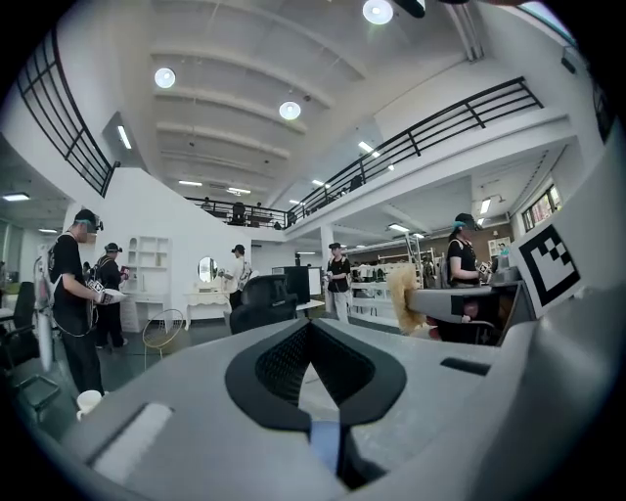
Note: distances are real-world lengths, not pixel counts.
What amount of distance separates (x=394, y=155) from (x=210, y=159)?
5843 millimetres

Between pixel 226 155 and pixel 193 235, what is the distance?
364.2 cm

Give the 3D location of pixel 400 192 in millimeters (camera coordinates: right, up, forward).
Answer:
(1588, 960, 2292)

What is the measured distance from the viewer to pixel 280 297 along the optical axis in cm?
80.6

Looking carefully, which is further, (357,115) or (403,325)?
(357,115)

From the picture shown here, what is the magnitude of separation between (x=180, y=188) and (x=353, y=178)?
246.27 inches

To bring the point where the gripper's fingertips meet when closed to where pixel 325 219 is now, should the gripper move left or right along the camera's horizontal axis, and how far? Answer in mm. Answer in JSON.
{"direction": "right", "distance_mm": 370}

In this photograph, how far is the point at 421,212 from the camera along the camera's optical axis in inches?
139.95

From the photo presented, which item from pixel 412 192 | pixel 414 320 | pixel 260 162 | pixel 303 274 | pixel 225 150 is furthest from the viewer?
pixel 260 162

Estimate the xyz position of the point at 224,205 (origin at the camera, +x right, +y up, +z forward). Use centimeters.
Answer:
(-291.0, 136.4, 446.8)

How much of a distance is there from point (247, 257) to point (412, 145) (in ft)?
13.855

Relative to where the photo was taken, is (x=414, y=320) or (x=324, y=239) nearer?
(x=414, y=320)

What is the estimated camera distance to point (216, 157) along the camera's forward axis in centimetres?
437.4

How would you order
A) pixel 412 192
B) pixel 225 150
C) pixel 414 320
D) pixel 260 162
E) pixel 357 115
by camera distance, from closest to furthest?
pixel 414 320
pixel 412 192
pixel 357 115
pixel 225 150
pixel 260 162

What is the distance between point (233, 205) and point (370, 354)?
548.4 centimetres

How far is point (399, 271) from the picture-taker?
0.168 m

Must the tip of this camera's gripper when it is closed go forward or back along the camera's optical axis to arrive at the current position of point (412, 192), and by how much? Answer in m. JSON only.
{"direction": "forward", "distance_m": 2.103}

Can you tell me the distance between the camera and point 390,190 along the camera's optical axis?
95.65 inches

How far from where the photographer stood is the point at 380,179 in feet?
8.181

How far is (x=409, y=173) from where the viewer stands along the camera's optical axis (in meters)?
2.091

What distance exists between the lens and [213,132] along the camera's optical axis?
341.8 centimetres

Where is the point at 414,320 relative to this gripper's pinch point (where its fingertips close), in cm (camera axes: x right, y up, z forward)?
(12.4, -4.2, 4.5)

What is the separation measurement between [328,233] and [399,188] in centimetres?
201.9

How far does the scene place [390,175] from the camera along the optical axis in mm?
2333

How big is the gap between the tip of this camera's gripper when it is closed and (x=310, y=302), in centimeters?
181.2

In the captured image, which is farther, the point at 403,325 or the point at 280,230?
the point at 280,230

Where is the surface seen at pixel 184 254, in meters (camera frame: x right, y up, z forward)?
(-2.581, -0.175, 2.465)
